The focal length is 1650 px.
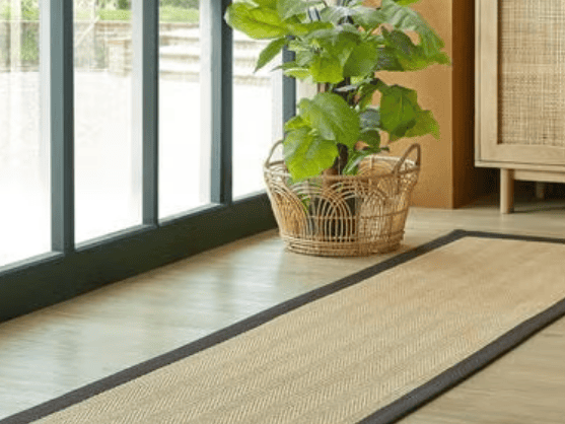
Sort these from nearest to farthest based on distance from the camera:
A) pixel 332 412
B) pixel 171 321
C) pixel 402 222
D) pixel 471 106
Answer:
pixel 332 412 → pixel 171 321 → pixel 402 222 → pixel 471 106

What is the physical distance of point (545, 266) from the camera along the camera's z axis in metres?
4.26

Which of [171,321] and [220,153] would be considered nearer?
[171,321]

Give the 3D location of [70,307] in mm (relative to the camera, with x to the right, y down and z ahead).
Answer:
(-492, 223, 3826)

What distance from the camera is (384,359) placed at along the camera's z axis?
130 inches

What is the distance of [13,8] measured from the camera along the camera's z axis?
12.2 feet

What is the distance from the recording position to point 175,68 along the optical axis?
4.42m

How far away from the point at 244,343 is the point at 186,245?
41.2 inches

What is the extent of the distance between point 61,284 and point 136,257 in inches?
13.9

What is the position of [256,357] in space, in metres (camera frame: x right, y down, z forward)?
(-0.05, 0.29, 3.33)

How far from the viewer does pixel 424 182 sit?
17.3ft

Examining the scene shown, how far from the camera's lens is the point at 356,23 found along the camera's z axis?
4.32 metres

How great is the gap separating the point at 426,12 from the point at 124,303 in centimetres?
175

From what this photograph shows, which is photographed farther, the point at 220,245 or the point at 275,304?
the point at 220,245

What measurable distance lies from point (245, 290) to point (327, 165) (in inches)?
17.5

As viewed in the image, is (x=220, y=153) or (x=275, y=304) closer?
(x=275, y=304)

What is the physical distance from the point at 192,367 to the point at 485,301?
2.92 ft

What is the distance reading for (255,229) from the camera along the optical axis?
4.84m

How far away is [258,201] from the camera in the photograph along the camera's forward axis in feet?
15.9

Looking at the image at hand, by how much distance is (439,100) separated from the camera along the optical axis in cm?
519

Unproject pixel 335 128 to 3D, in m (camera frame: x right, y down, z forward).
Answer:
(0.14, -0.21, 4.23)

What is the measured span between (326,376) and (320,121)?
3.95ft

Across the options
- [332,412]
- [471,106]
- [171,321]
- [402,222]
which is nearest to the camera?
[332,412]
